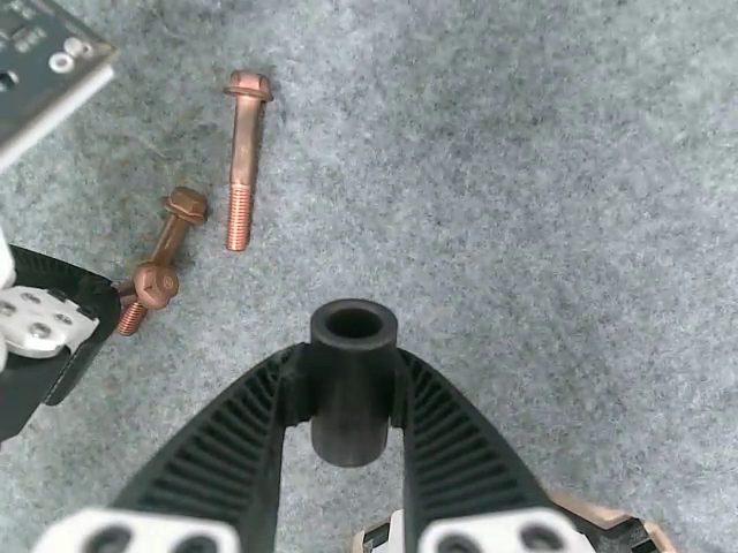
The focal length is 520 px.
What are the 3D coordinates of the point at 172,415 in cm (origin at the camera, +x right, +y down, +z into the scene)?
(-10.0, 6.6, 25.0)

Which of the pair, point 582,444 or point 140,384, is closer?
point 582,444

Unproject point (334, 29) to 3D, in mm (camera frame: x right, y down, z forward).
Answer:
(-19, -106, 222)

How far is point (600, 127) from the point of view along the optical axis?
216 mm

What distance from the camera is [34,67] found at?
0.102m

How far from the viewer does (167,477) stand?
0.083 m

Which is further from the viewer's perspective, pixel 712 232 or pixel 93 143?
pixel 93 143

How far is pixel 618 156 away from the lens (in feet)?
0.709

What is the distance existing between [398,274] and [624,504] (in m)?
0.143

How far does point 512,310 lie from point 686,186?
0.087m

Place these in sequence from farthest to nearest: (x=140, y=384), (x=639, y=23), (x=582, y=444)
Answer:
(x=140, y=384), (x=582, y=444), (x=639, y=23)

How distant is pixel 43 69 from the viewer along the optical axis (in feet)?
0.336

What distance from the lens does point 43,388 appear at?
0.149 m

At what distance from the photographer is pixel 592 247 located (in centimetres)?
22.1

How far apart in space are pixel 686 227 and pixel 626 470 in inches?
4.25

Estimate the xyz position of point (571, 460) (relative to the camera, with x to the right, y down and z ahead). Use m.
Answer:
(0.085, 0.081, 0.231)

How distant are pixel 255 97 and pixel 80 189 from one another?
0.097 meters

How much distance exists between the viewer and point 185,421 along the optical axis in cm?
25.0

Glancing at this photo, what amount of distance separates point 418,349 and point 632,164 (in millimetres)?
119

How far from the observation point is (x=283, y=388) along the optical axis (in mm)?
113

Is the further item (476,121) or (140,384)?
(140,384)

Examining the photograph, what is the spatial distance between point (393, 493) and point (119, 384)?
14.1 cm

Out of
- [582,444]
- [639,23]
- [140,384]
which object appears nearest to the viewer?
[639,23]
